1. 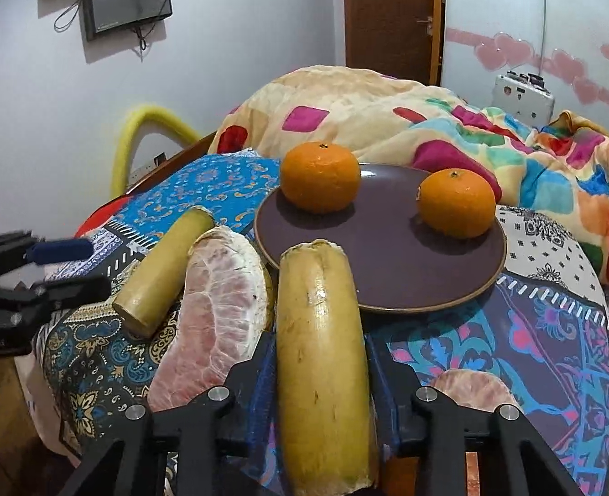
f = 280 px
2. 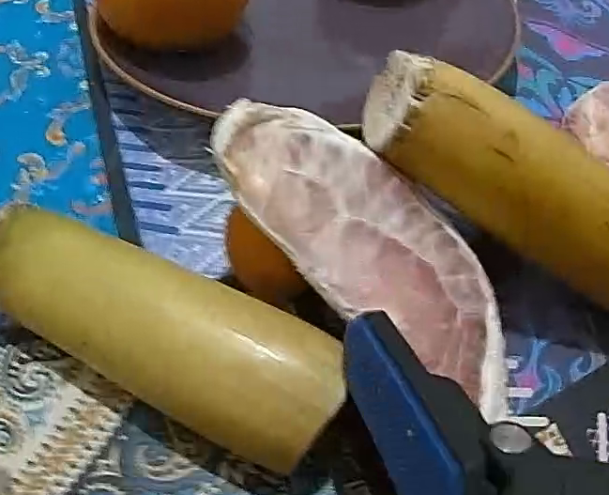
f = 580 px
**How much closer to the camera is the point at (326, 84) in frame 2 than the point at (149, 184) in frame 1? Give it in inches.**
14.4 inches.

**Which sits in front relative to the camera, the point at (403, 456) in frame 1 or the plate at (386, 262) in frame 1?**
The point at (403, 456) in frame 1.

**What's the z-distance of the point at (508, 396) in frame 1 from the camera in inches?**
3.6 inches.

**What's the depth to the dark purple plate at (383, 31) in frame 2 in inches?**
9.9 inches.

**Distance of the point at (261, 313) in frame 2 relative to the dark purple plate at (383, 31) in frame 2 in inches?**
6.5 inches.

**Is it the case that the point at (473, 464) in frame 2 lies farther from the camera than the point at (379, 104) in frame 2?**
No.

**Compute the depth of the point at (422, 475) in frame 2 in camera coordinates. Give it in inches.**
3.3 inches.

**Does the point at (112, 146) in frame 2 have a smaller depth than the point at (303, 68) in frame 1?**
Yes.

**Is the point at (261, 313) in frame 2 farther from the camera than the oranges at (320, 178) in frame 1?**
No.

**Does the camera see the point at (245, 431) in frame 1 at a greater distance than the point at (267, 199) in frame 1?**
No.

